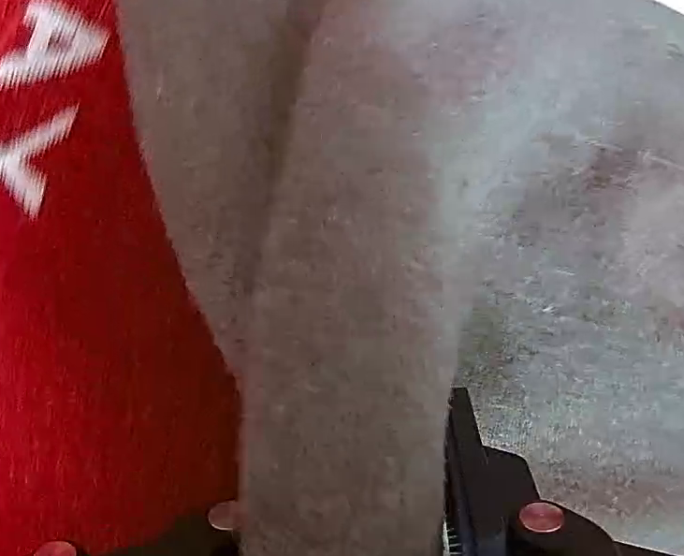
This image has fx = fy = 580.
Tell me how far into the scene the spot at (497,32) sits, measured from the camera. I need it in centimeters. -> 16.9
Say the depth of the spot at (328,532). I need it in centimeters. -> 8.6
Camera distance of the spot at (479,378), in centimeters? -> 15.0
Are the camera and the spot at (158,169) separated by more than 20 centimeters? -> Nope.
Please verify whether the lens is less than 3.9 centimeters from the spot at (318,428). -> Nope.
